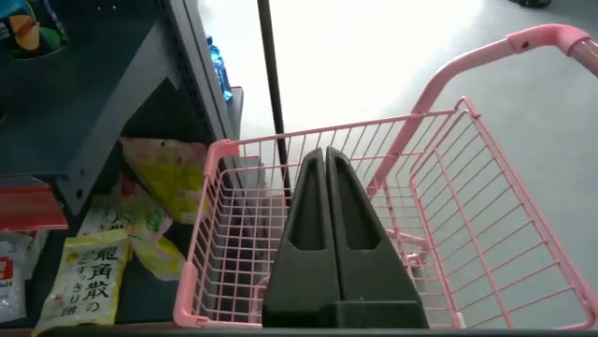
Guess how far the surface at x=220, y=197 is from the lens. 0.603 m
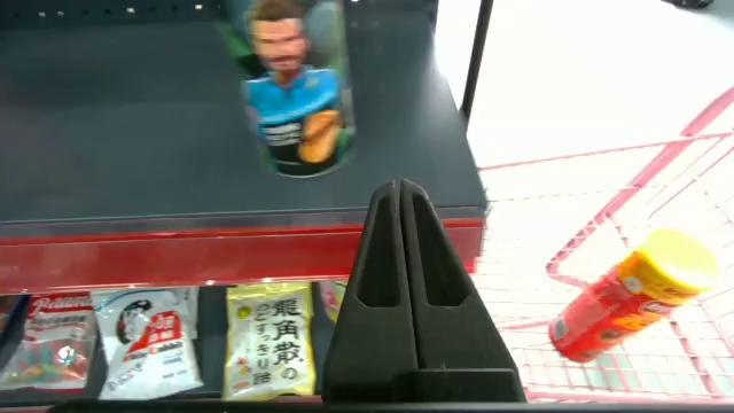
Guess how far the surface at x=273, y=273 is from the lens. 0.238 m
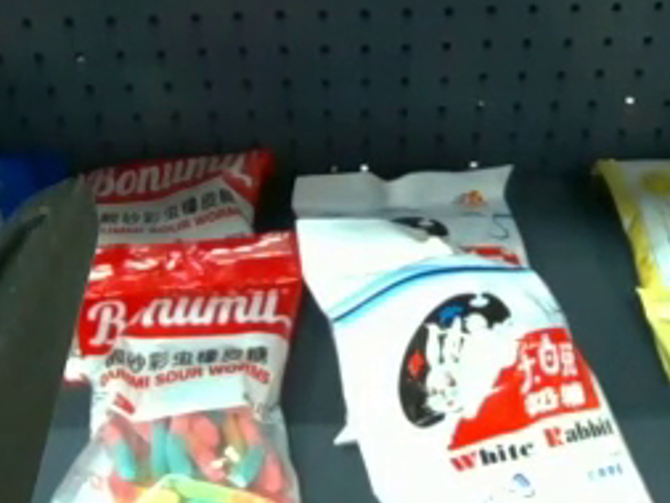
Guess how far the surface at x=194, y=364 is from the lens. 0.450 m
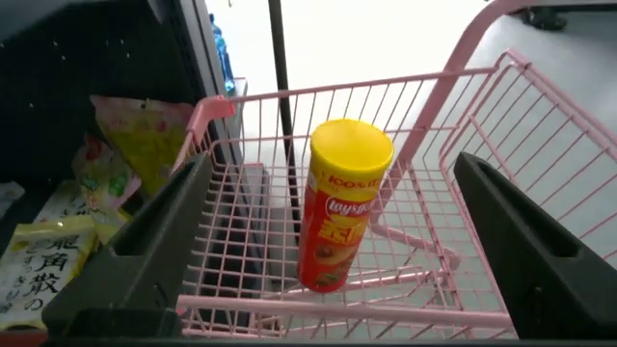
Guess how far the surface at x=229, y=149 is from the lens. 0.562 m
